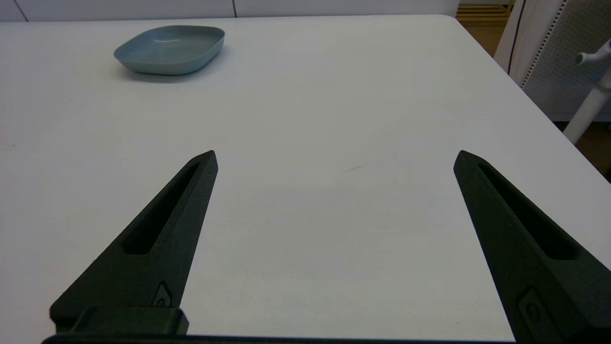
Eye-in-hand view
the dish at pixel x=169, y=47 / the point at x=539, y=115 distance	56 cm.
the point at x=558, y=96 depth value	119 cm.
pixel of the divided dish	Not in view.
